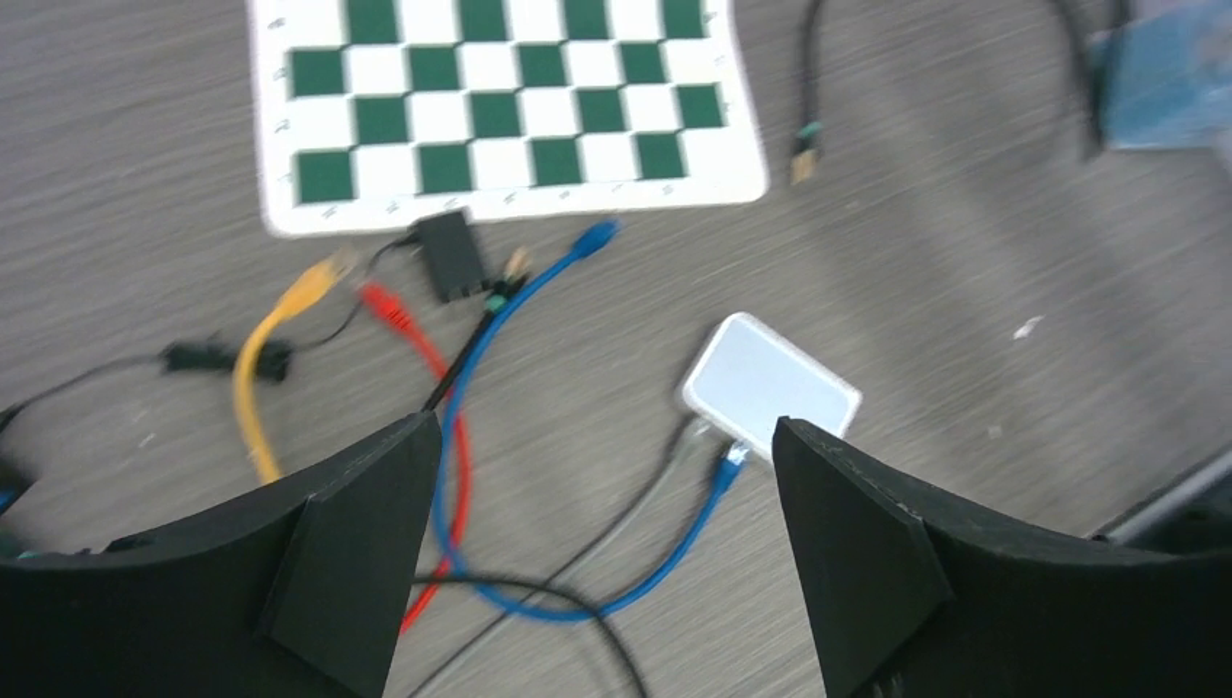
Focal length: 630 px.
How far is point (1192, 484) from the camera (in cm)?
47.3
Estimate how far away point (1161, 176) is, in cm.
53.7
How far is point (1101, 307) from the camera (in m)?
0.49
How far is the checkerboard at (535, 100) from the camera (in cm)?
43.2
